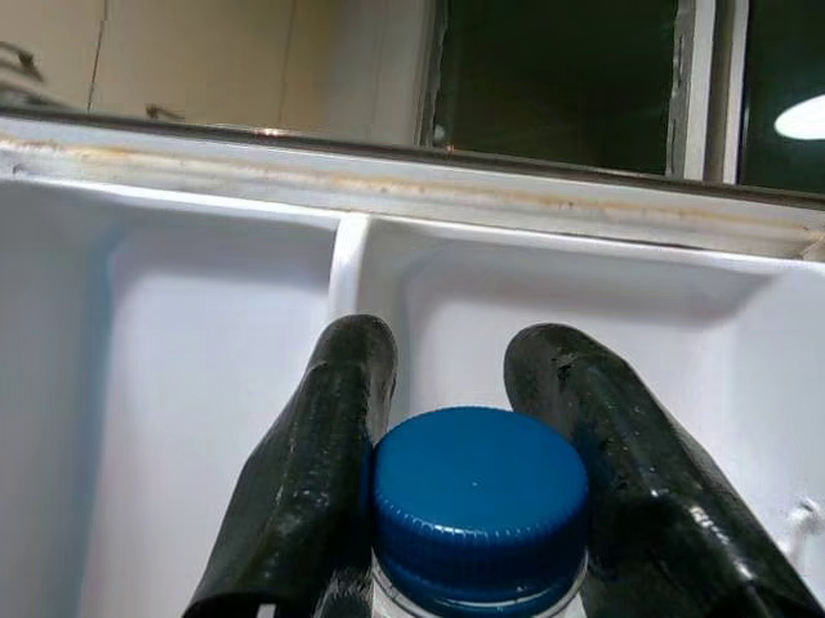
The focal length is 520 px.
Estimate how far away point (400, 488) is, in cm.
6.1
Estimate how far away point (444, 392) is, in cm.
21.0
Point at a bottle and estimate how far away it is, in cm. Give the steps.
Location: (476, 507)
Endpoints: (374, 512), (587, 512)
Size in the image = 587 − 374 = 213 px
Real size ≈ 2.5 cm
Distance from the camera = focal length × real size ÷ size in the image = 520 × 2.5 ÷ 213 = 6.1 cm
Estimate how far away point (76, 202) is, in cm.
20.7
